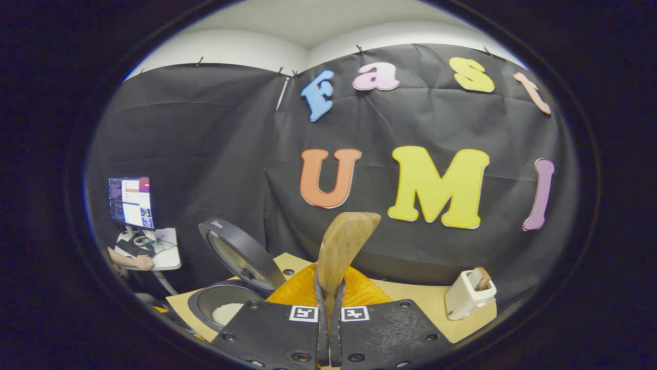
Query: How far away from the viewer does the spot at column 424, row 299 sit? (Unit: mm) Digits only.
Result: 474
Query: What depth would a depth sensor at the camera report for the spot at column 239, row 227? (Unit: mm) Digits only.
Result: 955
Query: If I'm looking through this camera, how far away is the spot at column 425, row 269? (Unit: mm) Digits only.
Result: 524
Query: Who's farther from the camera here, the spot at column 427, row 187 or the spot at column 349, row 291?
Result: spot at column 427, row 187
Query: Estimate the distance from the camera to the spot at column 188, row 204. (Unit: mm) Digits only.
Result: 707
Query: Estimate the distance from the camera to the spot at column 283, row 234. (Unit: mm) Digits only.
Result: 1007
